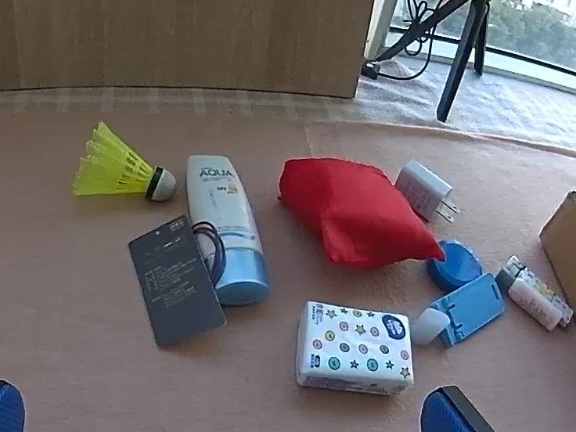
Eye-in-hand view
Question: Would moving the gripper leftward in the image take it from the dark card located at (179, 294) toward the red pouch?
Answer: no

Question: Turn the photo upside down with a half-turn. Is the red pouch then to the left or right of the dark card located at (179, 294)?
Answer: left

Question: If you pan a magnifier downward starting at the photo's top edge, which of the dark card located at (179, 294) or the red pouch does it pass over first?
Answer: the red pouch

Question: Calling sorted(objects, key=lambda o: o.y) on pixel coordinates with y pointing down, which is last, the red pouch or the dark card located at (179, 294)?
Answer: the dark card

